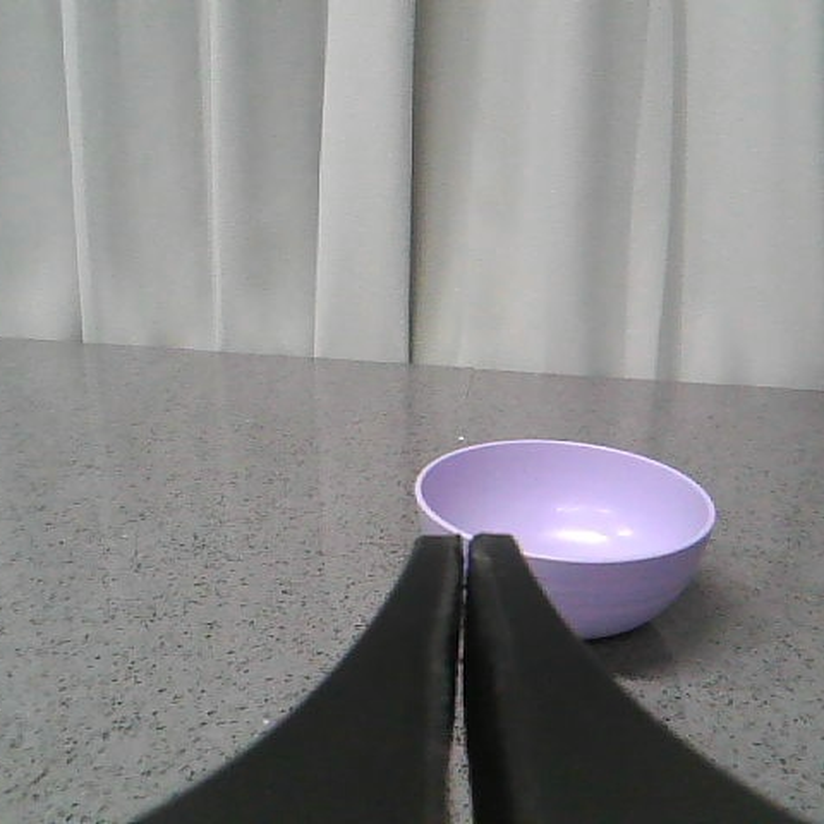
Is the gripper going to be short of the bowl even after moving 13 cm in the direction it points?
Answer:
yes
From the jaws, how far left or right is the bowl? Measure in cm.
Answer:
5.2 cm right
